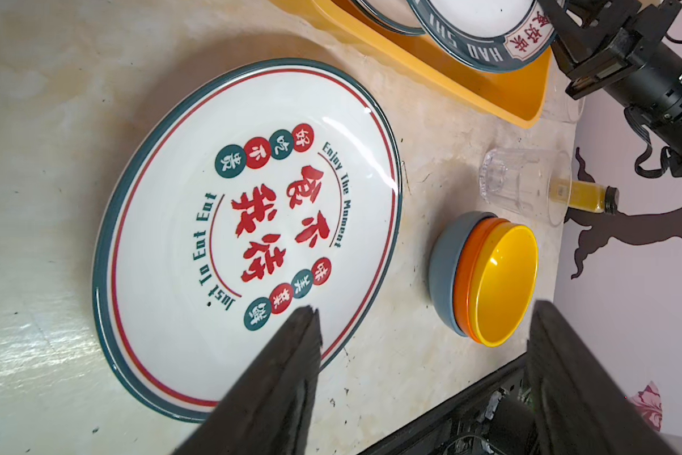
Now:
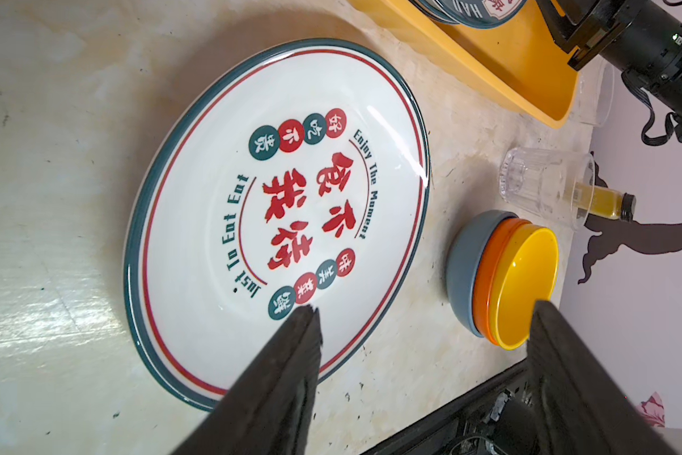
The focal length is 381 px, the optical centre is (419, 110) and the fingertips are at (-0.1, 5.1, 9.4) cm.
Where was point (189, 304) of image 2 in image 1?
[161, 320]
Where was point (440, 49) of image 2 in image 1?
[399, 63]
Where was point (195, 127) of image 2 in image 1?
[158, 151]
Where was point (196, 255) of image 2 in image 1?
[166, 272]
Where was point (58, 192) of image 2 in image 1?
[26, 220]
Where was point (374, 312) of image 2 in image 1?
[352, 318]
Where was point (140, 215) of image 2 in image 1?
[106, 237]
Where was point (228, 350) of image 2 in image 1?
[204, 363]
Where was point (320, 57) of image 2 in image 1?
[282, 76]
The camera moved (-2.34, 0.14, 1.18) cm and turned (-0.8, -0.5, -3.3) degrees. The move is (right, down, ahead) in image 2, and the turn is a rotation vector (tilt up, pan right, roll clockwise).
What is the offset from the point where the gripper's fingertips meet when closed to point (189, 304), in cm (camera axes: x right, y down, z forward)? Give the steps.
Same point in image 1: (161, 320)
Lens distortion: small
With the camera's turn undone = (161, 320) rotated by (0.8, 0.5, 3.3) degrees = (156, 297)
Parallax in x = 156 - 189 = -33 px
Pixels from centre = 156 - 419 = -263 px
Depth = (focal length * move right - pixels from centre * move ahead) / parallax = (381 * (-2.34) - (-263) * 1.18) / (-33) = (-891.54 - (-310.34)) / (-33) = -581.2 / (-33) = 17.6 cm
Right of the camera ≈ -10.7 cm
Down from the camera ≈ 8.4 cm
Offset = (right, down, depth) - fingertips = (-10.7, 8.4, 17.6) - (-0.1, 5.1, 9.4) = (-10.6, 3.3, 8.2) cm
Between the fingers? no
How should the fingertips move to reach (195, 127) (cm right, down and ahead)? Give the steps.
Same point in image 1: (158, 151)
Lens distortion: small
With the camera's turn undone = (158, 151) rotated by (0.8, 0.5, 3.3) degrees = (161, 131)
Parallax in x = 161 - 195 = -34 px
Pixels from centre = 161 - 419 = -258 px
Depth = (focal length * move right - pixels from centre * move ahead) / parallax = (381 * (-2.34) - (-258) * 1.18) / (-34) = (-891.54 - (-304.44)) / (-34) = -587.1 / (-34) = 17.3 cm
Right of the camera = (x - centre x) * depth / focal length = (195 - 419) * 17.3 / 381 = -10.2 cm
Down from the camera = (y - centre y) * depth / focal length = (127 - 110) * 17.3 / 381 = 0.8 cm
Offset = (right, down, depth) - fingertips = (-10.2, 0.8, 17.3) - (-0.1, 5.1, 9.4) = (-10.1, -4.3, 7.9) cm
Between the fingers? no
